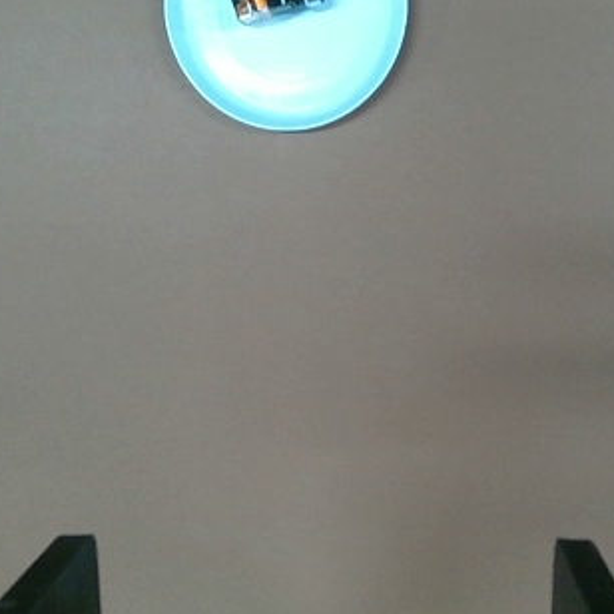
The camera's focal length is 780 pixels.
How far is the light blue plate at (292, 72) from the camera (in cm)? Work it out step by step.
Physical size ≈ 18.6 cm
Edges: (164, 3), (407, 3)
Size in the image = 407 - 164 = 243 px
Depth = focal length × physical size / size in the image = 780 × 18.6 / 243 = 59.7 cm
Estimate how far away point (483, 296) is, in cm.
63.5
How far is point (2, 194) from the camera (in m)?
0.632
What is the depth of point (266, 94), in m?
0.606
